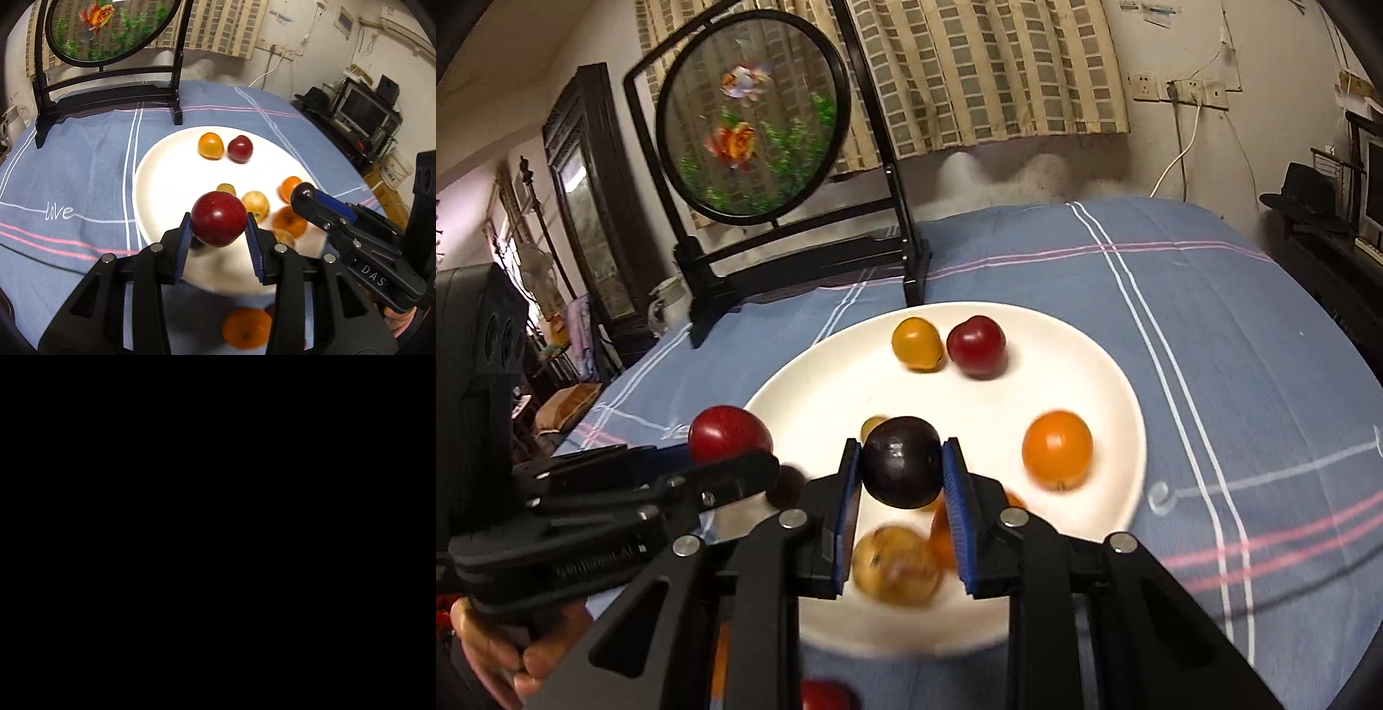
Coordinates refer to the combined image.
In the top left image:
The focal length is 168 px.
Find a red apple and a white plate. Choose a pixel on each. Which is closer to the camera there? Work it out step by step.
Red apple: pixel (219, 218), depth ~ 9.7 cm
White plate: pixel (163, 170), depth ~ 21.3 cm
Comparison: 9.7 < 21.3
Closer: red apple
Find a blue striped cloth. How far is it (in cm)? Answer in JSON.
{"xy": [81, 170], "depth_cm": 19.0}
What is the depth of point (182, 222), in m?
0.103
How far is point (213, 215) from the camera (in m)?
0.098
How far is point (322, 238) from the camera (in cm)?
16.5
